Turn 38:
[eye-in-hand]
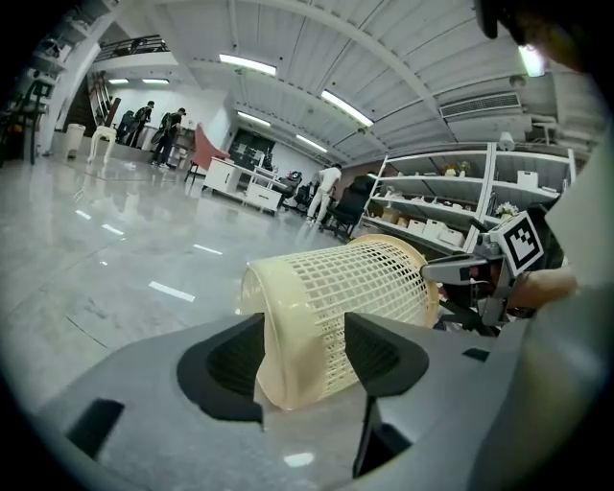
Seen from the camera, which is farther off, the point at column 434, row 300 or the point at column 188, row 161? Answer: point at column 188, row 161
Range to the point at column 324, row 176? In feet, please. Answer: 11.1
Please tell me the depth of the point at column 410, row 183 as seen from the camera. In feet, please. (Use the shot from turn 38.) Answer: 6.9
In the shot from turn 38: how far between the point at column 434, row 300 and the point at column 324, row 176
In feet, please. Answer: 11.9
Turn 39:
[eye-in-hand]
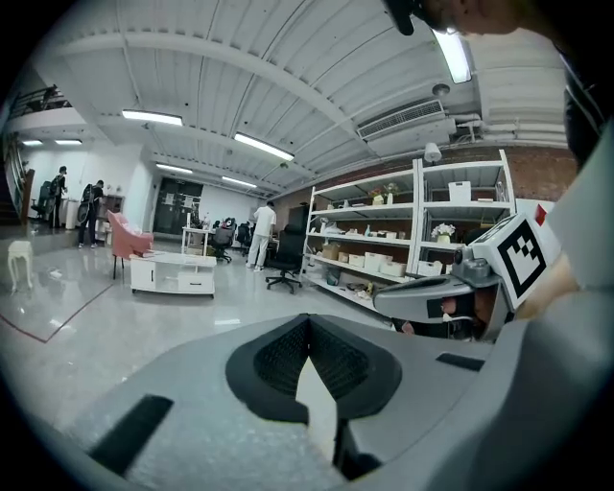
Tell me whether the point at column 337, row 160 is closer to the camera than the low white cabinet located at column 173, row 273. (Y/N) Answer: N.
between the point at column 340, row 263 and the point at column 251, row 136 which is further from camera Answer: point at column 251, row 136
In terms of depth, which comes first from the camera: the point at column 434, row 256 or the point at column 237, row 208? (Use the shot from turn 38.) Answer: point at column 237, row 208
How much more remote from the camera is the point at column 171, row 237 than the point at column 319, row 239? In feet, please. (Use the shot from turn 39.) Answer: 3.5
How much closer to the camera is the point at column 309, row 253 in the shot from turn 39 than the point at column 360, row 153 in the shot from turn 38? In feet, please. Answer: 5.0
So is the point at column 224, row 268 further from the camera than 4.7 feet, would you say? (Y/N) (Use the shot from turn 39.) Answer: Y.
